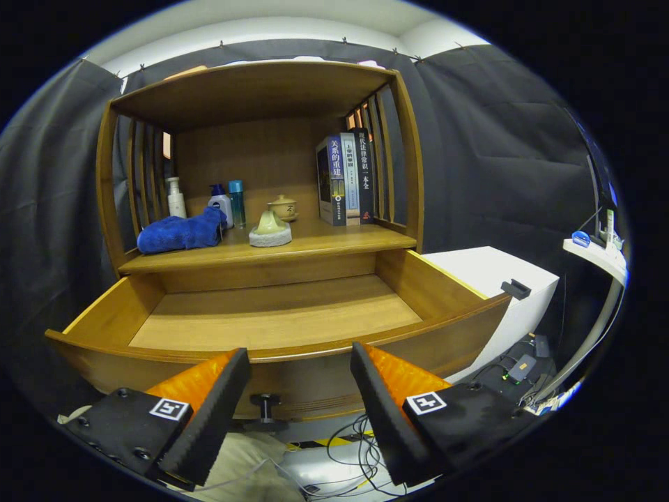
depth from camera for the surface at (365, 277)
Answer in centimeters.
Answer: About 51.3 cm.
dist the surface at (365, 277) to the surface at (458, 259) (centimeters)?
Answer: About 39.1 cm.
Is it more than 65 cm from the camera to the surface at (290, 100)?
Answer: No.
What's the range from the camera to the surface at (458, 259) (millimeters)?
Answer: About 688 mm.
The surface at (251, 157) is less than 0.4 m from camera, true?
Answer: No.
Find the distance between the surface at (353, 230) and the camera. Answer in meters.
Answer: About 0.490 m.
